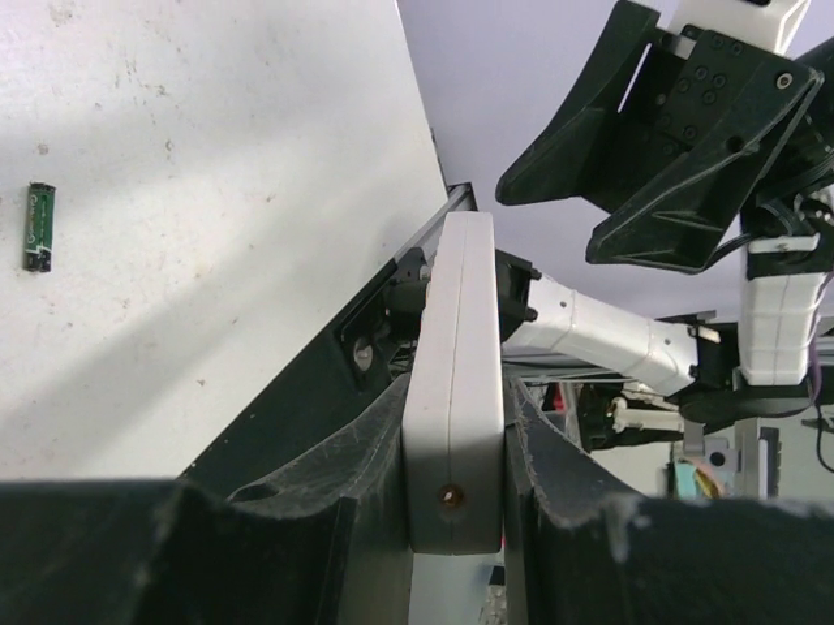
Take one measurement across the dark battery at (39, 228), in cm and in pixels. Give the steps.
True span: about 4.3 cm
Opposite edges: (37, 271), (42, 184)
Apparent span = sqrt((42 - 37)^2 + (271 - 184)^2) = 87 px
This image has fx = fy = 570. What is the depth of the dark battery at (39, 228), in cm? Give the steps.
Depth = focal length * true span / apparent span = 570 * 4.3 / 87 = 28.2 cm
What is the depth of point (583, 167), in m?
0.296
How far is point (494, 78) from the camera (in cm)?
74.3
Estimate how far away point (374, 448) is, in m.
0.093
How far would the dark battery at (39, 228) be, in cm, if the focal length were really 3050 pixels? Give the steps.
Depth = focal length * true span / apparent span = 3050 * 4.3 / 87 = 150.7 cm
